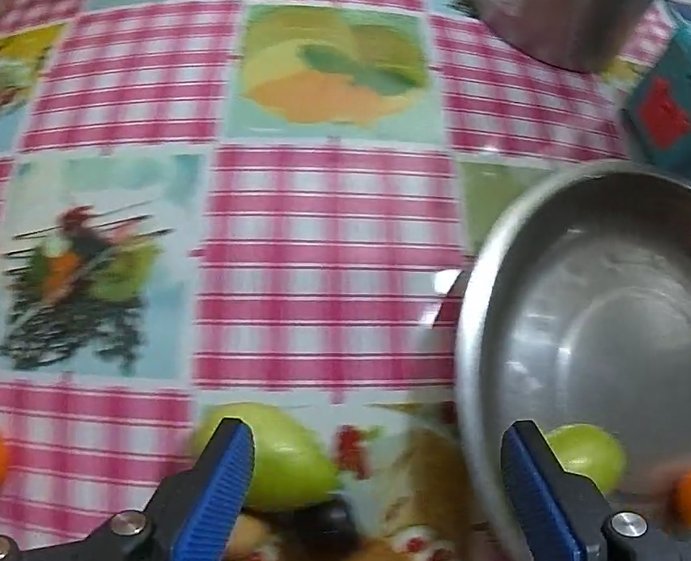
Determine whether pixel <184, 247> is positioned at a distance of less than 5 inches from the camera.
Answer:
no
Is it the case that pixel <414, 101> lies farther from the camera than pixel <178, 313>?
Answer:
yes
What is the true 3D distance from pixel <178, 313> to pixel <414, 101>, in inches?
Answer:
approximately 6.7 inches
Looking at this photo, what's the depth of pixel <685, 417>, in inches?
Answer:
approximately 8.2 inches
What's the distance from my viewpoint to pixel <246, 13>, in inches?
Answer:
approximately 11.0 inches
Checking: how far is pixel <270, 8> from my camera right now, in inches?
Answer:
approximately 11.2 inches
